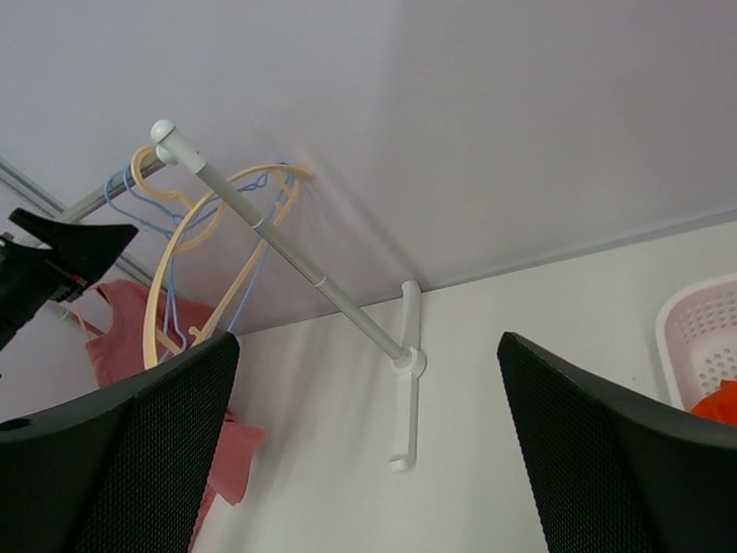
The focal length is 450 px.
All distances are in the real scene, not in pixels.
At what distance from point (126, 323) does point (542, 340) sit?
70.6 centimetres

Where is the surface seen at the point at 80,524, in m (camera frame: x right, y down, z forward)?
(-0.047, 0.039, 0.071)

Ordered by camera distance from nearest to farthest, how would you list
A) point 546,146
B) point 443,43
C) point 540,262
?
1. point 443,43
2. point 546,146
3. point 540,262

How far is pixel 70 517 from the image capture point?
0.07 meters

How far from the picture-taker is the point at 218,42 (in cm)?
59.9

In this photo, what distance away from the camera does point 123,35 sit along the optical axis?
615 mm

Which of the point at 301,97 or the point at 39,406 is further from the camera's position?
the point at 39,406

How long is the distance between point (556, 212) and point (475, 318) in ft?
0.72

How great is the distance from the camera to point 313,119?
66.2cm

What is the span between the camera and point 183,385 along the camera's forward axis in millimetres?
106

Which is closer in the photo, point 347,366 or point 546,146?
point 546,146

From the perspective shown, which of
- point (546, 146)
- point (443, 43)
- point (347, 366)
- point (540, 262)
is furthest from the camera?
point (347, 366)

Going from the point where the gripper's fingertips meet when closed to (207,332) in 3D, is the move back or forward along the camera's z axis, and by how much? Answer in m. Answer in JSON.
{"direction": "forward", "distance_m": 0.419}

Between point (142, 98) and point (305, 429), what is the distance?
2.031 feet

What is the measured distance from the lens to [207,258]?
0.96m

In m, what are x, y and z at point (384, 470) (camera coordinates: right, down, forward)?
(0.016, 0.292, 0.686)

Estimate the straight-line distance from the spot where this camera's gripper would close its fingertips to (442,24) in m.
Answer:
0.51

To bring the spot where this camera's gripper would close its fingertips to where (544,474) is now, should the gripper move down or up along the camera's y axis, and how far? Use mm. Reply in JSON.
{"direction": "down", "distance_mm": 31}

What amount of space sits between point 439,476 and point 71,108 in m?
0.81

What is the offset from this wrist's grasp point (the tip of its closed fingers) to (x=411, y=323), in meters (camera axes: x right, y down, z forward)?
(0.071, 0.063, 0.683)

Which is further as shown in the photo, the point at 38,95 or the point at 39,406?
the point at 39,406

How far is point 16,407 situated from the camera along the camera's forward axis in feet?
2.60

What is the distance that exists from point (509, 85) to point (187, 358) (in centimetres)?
57.9

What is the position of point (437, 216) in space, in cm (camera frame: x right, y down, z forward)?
(10.7, -10.7, 76.3)

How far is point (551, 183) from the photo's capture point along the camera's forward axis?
2.212ft

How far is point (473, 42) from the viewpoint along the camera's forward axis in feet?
1.78

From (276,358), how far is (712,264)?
824 mm
